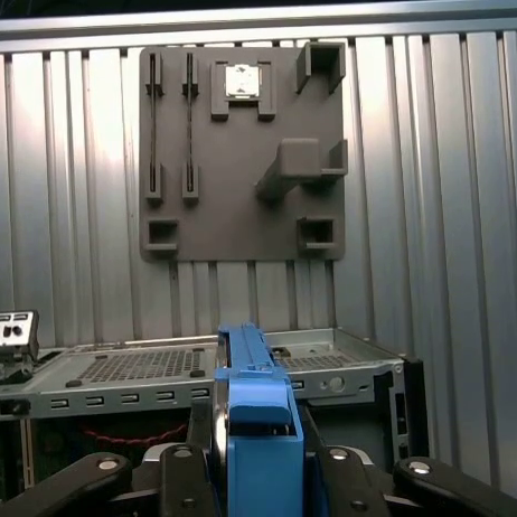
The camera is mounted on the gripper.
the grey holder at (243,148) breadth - 0.199m
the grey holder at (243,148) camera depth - 0.446m
